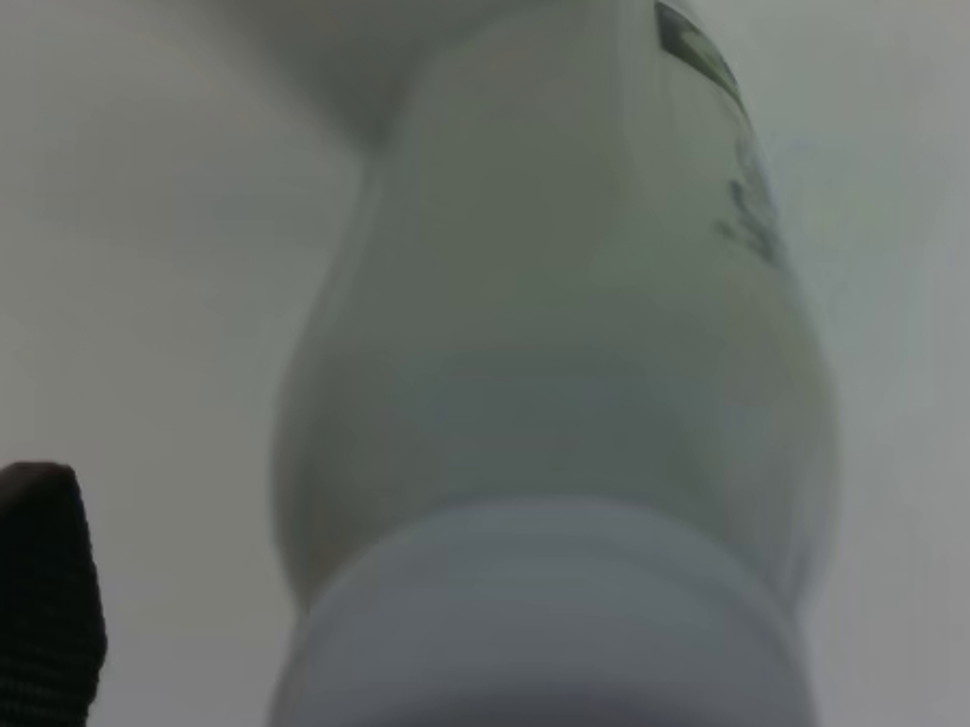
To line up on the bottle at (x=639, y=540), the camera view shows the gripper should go up.
